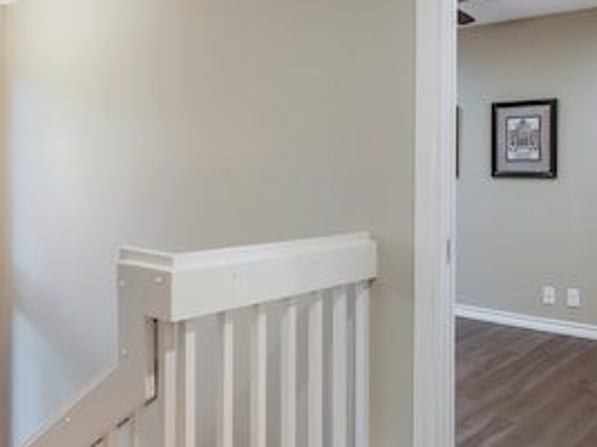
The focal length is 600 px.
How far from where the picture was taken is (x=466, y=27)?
5036mm

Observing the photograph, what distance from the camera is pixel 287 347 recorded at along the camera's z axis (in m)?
1.96

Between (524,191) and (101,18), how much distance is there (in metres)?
3.44

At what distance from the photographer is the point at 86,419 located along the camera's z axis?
1.73 meters

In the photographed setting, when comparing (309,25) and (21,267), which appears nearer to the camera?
(309,25)

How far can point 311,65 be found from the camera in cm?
247

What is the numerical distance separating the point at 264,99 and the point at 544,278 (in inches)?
124

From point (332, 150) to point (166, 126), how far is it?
1.14m

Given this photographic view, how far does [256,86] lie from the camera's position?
270 centimetres

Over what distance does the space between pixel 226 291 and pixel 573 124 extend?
12.7ft

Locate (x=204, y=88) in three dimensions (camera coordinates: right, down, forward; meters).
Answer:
(-0.48, -0.69, 2.93)

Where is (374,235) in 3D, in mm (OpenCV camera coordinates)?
(281, 37, 2282)

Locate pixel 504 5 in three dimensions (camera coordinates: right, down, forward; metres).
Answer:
(1.51, -1.62, 4.37)

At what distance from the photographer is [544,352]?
13.8ft

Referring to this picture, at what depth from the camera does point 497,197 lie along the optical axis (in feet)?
16.4

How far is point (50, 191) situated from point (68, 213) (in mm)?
272

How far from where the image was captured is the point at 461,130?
5187 millimetres

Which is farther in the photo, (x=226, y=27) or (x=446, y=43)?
(x=226, y=27)

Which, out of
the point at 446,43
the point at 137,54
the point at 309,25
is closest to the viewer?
the point at 446,43

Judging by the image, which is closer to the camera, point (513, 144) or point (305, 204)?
point (305, 204)

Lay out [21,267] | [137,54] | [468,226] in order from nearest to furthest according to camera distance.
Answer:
[137,54]
[21,267]
[468,226]

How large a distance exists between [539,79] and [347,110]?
299cm

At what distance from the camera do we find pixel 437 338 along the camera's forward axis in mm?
2143
